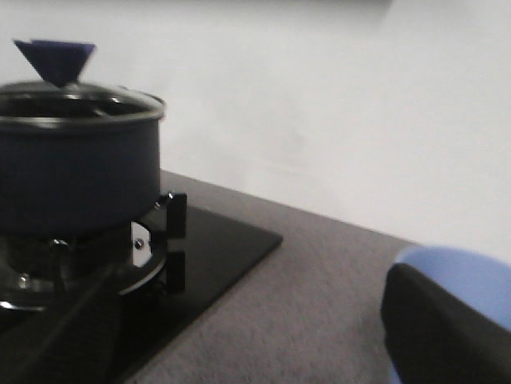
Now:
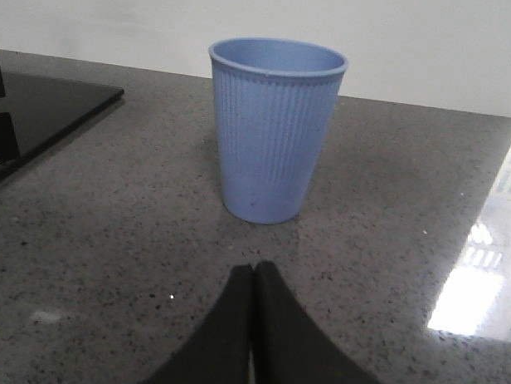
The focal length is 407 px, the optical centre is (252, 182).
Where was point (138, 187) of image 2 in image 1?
[294, 379]
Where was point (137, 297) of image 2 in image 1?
out of view
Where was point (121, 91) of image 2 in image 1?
[281, 239]
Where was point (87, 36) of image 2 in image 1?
[255, 174]
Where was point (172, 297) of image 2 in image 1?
out of view
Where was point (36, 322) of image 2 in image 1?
out of view
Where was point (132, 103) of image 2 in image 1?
[289, 253]
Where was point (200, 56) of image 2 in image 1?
[357, 205]
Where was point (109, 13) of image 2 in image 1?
[279, 158]
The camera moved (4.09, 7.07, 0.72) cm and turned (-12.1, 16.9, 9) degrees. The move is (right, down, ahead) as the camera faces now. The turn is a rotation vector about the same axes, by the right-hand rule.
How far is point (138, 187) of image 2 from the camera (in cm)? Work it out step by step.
Match in image 1: (294, 379)
Lens distortion: small
Without the rotation = (294, 379) rotated by (12.1, -16.9, -9) degrees = (196, 283)
Parallax in y = 283 - 187 = 96 px
Pixels from centre = 283 - 182 = 101 px
Depth = (focal length × move down - pixels from centre × move ahead) / parallax = (407 × 7.07 - 101 × 0.72) / 96 = (2877.49 - 72.72) / 96 = 2804.77 / 96 = 29.2 cm
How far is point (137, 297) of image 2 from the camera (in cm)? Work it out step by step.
Match in image 1: out of view, so can't triangulate
Estimated depth ≈ 21.1 cm
